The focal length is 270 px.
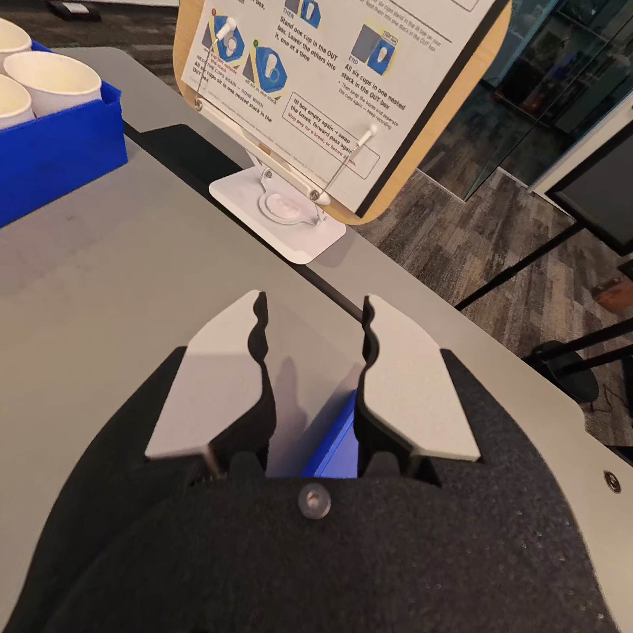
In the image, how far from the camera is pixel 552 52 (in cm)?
390.3

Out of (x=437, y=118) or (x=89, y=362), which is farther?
(x=89, y=362)

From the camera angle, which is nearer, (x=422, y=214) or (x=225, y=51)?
(x=225, y=51)

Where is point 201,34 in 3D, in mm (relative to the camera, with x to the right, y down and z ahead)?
(-136, -333, 313)

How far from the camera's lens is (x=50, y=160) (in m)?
0.33

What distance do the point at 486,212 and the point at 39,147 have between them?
2939 mm

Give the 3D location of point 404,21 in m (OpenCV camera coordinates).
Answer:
(0.080, -0.268, 0.241)

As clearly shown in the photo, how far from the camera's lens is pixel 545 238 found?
8.329ft

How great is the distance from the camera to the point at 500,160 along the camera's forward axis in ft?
10.61

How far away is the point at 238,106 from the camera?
32.6 centimetres

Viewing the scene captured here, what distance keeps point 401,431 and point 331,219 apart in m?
0.51

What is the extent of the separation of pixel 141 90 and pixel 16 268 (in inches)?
18.52

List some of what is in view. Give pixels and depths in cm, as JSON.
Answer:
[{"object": "instruction board", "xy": [308, 85], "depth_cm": 29.2}, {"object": "white stand", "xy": [277, 212], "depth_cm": 47.6}, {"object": "table", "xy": [102, 274], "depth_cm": 33.6}]

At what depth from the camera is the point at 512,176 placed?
3.12 m

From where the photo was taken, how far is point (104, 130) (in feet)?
1.20

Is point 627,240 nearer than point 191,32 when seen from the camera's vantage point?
No

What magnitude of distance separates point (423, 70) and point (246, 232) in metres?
0.31

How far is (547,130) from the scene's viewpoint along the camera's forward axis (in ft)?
14.27
